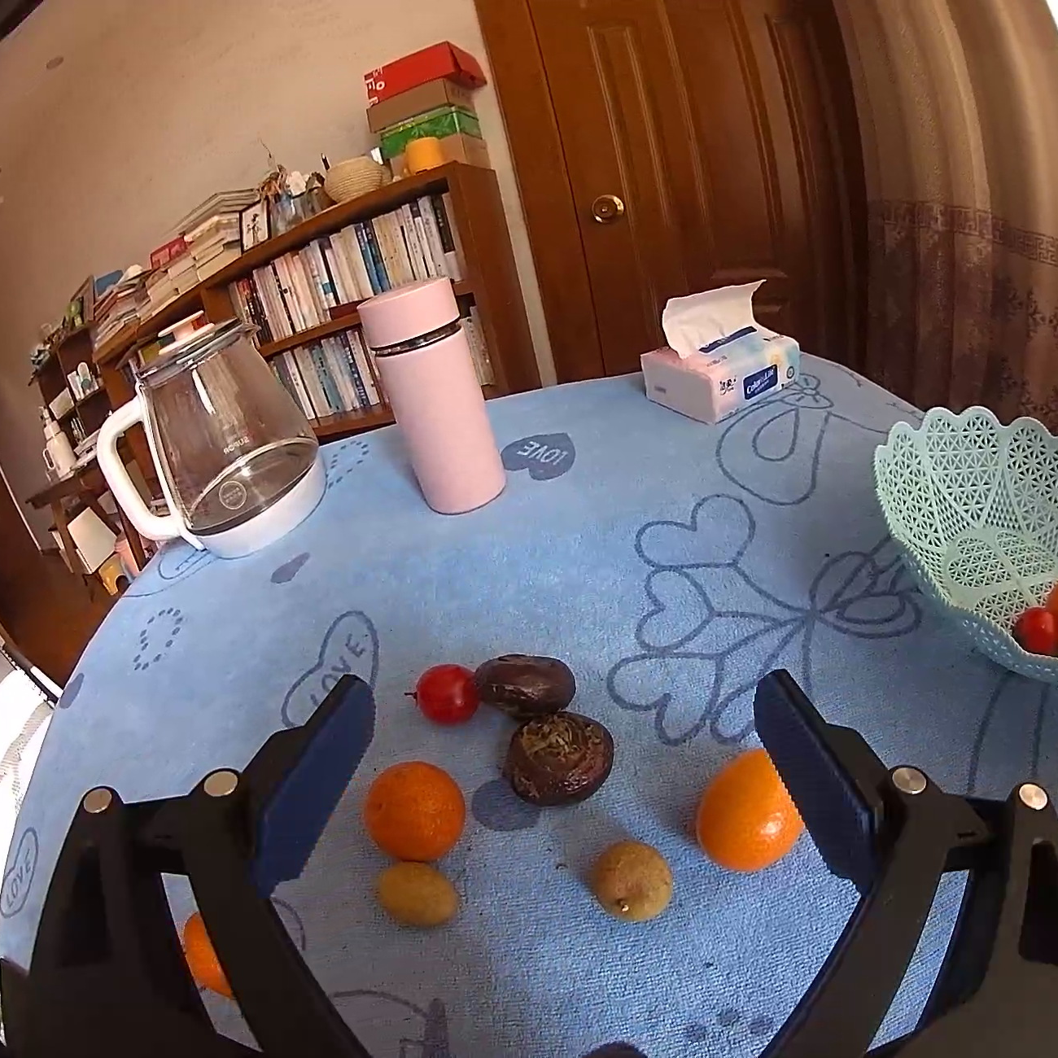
With the gripper opened to 5 inches, will the pink flask fit between the fingers? Yes or no?
yes

the depth at the orange near (x=747, y=817)?
5.1 inches

